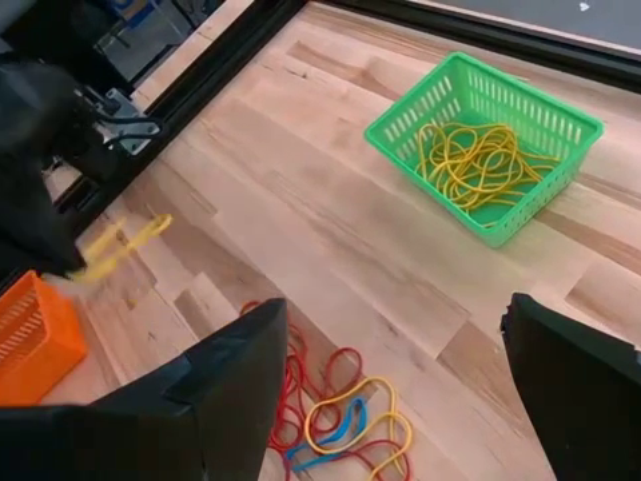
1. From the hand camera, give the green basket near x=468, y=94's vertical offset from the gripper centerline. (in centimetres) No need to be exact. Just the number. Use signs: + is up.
4
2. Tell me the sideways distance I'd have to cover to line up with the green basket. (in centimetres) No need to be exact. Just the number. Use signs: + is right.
9
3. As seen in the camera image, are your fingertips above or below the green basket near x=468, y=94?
below
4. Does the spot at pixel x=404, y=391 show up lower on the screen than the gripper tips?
yes
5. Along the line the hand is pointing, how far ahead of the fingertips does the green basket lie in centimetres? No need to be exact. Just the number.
32
